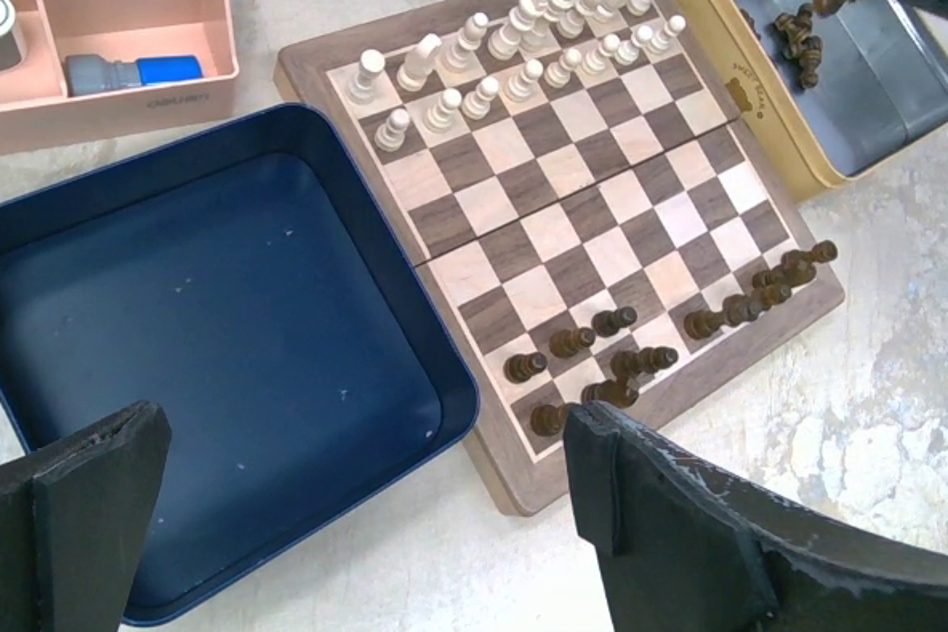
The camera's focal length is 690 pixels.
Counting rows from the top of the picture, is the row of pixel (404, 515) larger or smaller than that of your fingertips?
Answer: Larger
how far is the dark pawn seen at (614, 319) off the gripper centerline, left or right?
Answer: Right 12 centimetres
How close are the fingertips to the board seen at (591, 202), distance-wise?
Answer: 30 centimetres
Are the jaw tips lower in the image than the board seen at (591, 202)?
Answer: Yes
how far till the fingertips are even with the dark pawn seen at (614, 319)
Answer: 17 centimetres
